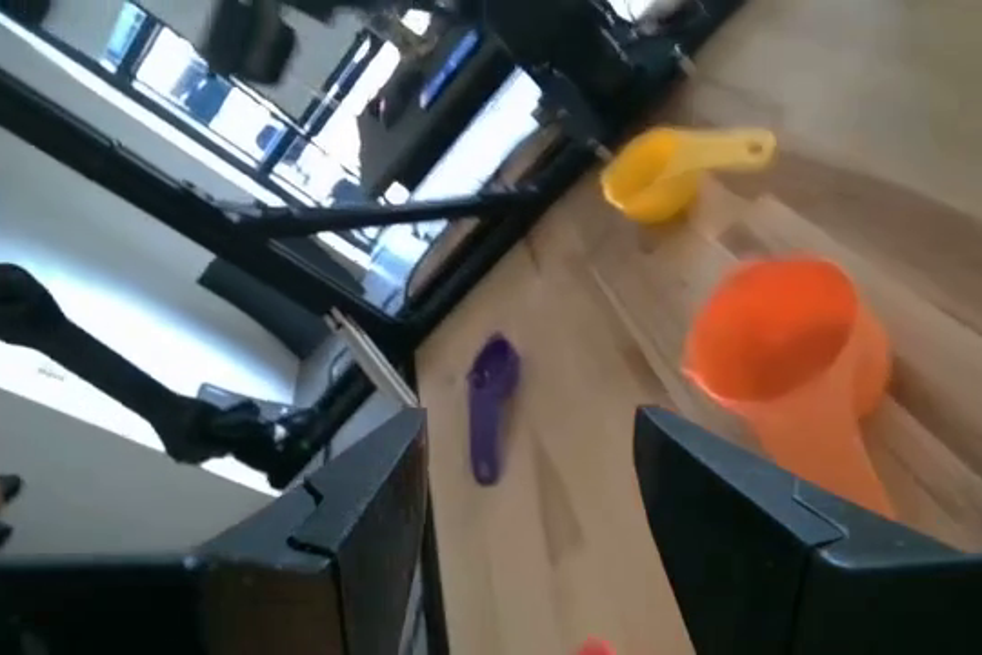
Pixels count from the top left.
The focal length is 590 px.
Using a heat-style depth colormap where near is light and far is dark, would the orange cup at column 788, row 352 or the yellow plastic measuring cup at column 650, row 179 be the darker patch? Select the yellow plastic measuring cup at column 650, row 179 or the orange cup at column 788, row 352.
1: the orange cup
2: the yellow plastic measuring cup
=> 2
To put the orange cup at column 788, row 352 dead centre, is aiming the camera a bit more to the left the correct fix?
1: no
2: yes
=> 1
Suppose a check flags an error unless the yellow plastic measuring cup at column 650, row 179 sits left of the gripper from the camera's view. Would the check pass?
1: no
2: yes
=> 1
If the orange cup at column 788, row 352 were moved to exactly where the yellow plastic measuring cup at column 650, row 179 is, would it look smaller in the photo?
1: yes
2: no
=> 1
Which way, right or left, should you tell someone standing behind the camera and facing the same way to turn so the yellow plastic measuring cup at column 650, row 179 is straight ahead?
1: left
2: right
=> 2
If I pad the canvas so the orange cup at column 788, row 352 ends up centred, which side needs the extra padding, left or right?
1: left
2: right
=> 2
